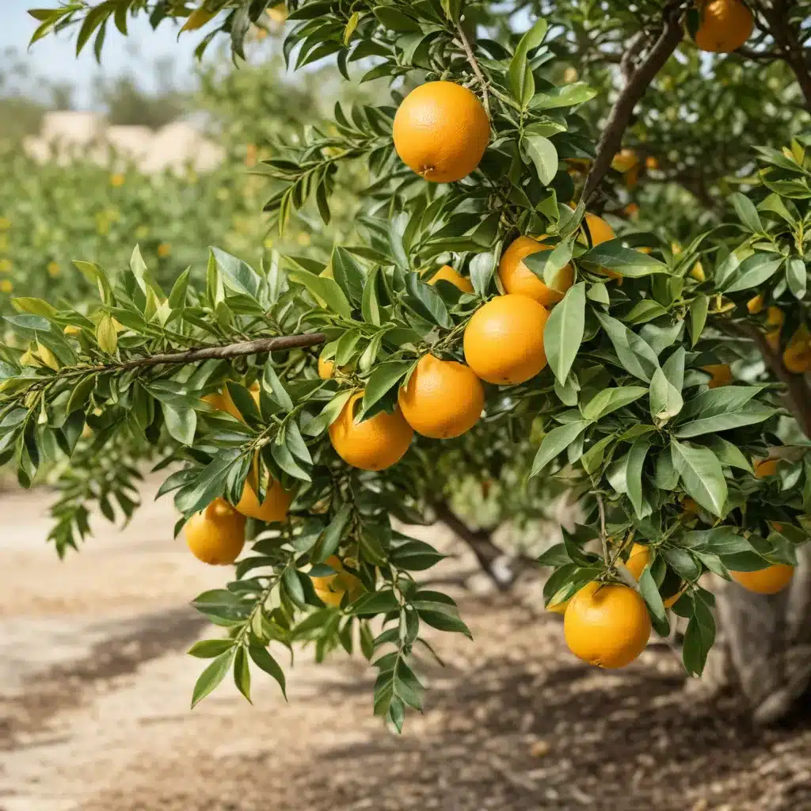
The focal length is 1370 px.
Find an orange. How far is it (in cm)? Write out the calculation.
Position in the image: (441, 131)
Endpoints: (435, 81), (447, 182)
Size in the image = sqrt((447 - 435)^2 + (182 - 81)^2) = 102 px
True size: about 7.8 cm
Depth = focal length * true size / size in the image = 1370 * 7.8 / 102 = 104.8 cm
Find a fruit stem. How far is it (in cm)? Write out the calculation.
Position in the image: (474, 66)
Endpoints: (458, 21), (489, 116)
Size in the image = sqrt((489 - 458)^2 + (116 - 21)^2) = 100 px
True size: about 8.0 cm
Depth = focal length * true size / size in the image = 1370 * 8.0 / 100 = 109.6 cm
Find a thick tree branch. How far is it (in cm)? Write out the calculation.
Position in the image: (230, 350)
Endpoints: (116, 365), (325, 337)
Size in the image = sqrt((325 - 116)^2 + (365 - 337)^2) = 211 px
True size: about 18.3 cm
Depth = focal length * true size / size in the image = 1370 * 18.3 / 211 = 118.8 cm
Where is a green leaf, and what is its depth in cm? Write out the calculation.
Position in the image: (565, 331)
Endpoints: (555, 377), (579, 282)
Size in the image = sqrt((579 - 555)^2 + (377 - 282)^2) = 98 px
True size: about 7.1 cm
Depth = focal length * true size / size in the image = 1370 * 7.1 / 98 = 99.3 cm
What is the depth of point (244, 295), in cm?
122.9
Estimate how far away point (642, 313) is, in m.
1.08
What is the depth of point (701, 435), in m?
1.06
